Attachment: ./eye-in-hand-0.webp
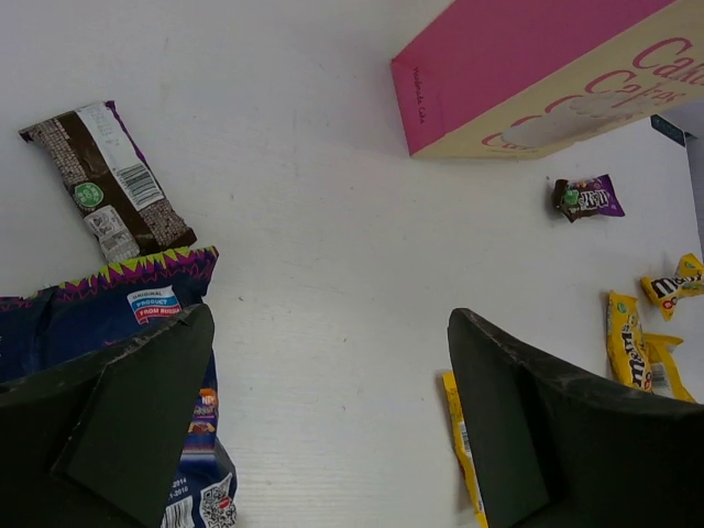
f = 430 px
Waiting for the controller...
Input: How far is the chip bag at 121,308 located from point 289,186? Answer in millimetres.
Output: 177 mm
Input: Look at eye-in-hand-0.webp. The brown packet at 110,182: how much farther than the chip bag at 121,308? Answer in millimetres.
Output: 46 mm
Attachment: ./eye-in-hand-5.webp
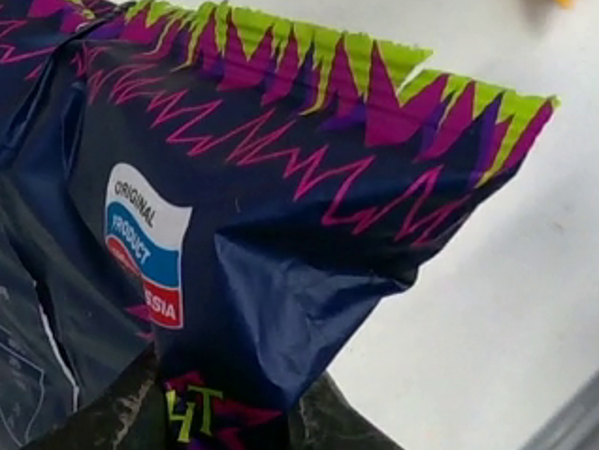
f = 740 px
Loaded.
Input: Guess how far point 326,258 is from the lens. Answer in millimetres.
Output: 110 mm
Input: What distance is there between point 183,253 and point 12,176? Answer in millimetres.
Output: 52 mm
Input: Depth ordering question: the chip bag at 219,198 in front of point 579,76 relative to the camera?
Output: yep
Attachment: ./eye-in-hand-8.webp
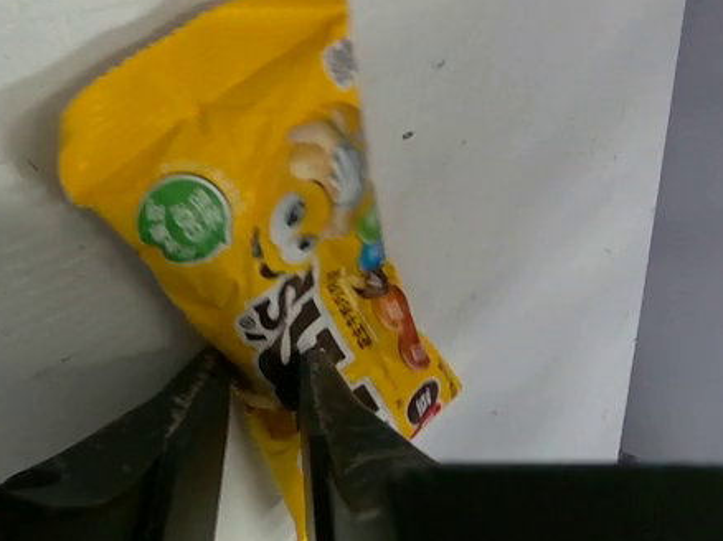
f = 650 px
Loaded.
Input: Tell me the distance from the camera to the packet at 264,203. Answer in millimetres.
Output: 118 mm
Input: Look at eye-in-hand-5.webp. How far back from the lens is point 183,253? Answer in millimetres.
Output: 112 mm
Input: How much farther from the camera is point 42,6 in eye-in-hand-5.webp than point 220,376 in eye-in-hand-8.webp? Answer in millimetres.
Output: 36 mm
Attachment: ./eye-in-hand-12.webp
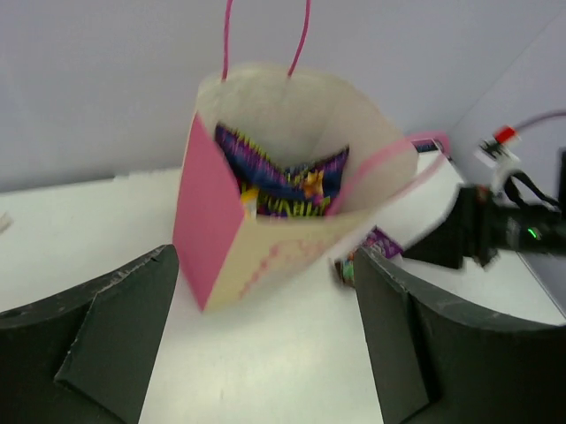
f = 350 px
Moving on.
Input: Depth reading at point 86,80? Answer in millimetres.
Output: 407 mm
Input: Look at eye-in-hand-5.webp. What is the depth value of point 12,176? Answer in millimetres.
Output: 144 mm
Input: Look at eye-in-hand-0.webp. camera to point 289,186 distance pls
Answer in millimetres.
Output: 368 mm
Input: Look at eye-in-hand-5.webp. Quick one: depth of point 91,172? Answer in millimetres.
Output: 132 mm
